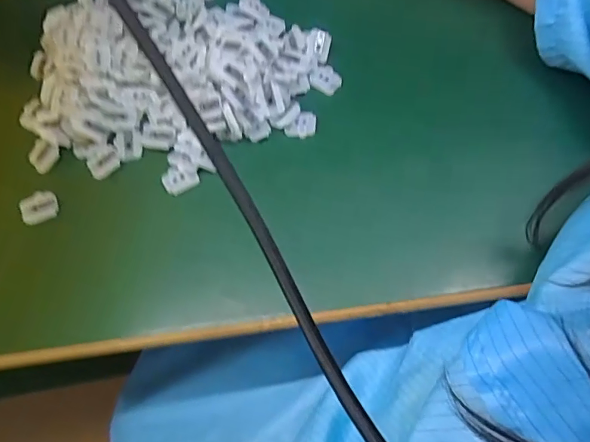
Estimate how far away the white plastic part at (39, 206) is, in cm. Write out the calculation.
Edges: (18, 207), (59, 207)
Real size: about 2.7 cm
Size in the image = 59 - 18 = 41 px
Focal length: about 450 px
Depth = focal length * real size / size in the image = 450 * 2.7 / 41 = 29.6 cm
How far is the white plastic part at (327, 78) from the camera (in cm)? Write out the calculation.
Edges: (314, 69), (336, 91)
Real size: about 2.3 cm
Size in the image = sqrt((336 - 314)^2 + (91 - 69)^2) = 31 px
Depth = focal length * real size / size in the image = 450 * 2.3 / 31 = 33.4 cm
